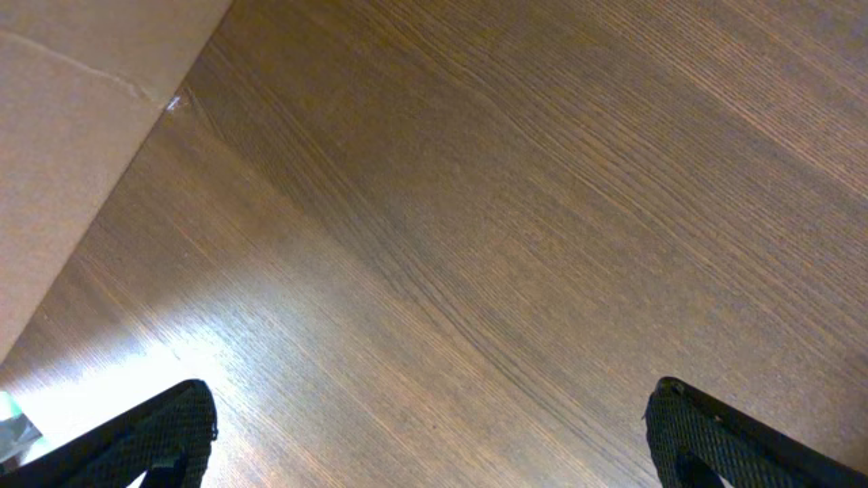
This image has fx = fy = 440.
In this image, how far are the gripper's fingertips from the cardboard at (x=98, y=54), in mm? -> 431 mm
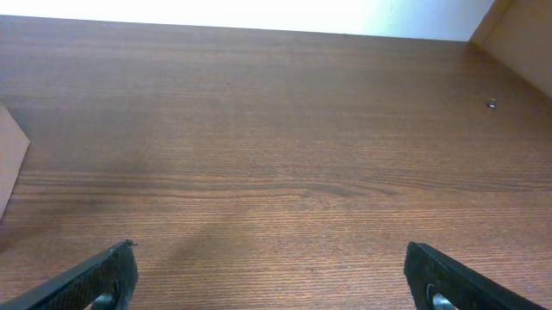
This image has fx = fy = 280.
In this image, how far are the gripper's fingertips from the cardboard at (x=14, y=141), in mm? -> 315 mm
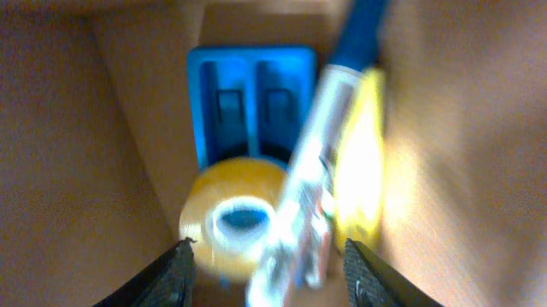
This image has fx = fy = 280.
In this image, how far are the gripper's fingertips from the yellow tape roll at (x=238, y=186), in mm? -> 33 mm
